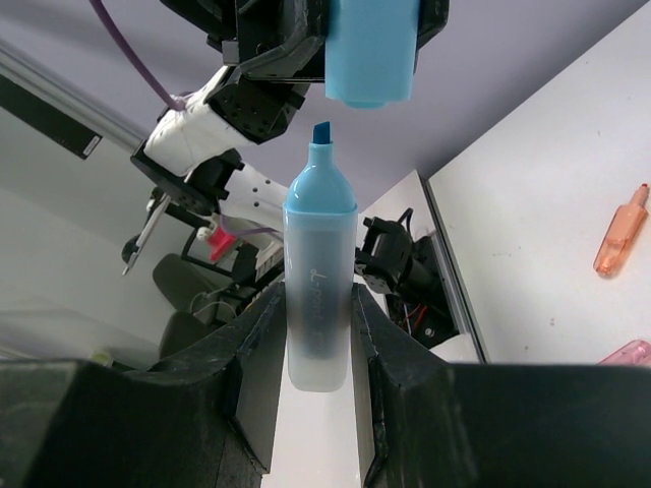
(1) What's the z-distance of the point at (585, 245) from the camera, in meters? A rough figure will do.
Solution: Its depth is about 0.46 meters.
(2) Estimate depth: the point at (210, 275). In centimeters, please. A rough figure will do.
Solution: That's 280 centimeters.
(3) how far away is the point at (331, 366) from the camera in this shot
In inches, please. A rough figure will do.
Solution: I'd estimate 6 inches.
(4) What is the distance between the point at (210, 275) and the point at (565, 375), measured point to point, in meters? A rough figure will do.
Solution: 2.92 meters or so.
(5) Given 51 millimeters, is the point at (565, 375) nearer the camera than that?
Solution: Yes.
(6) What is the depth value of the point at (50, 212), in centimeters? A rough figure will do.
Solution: Estimated at 243 centimeters.
